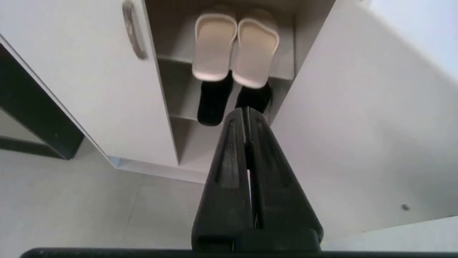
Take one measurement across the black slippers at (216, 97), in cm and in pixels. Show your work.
True size: about 8.6 cm
Endpoints: (201, 96), (227, 99)
Apparent size = sqrt((227 - 201)^2 + (99 - 96)^2) = 26 px
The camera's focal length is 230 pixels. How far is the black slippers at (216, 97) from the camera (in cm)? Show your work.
Distance = focal length * true size / apparent size = 230 * 8.6 / 26 = 76.1 cm
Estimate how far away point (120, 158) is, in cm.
97.6
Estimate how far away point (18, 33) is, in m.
0.412
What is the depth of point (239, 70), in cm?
50.9
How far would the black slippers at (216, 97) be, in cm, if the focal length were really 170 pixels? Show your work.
Distance = focal length * true size / apparent size = 170 * 8.6 / 26 = 56.2 cm
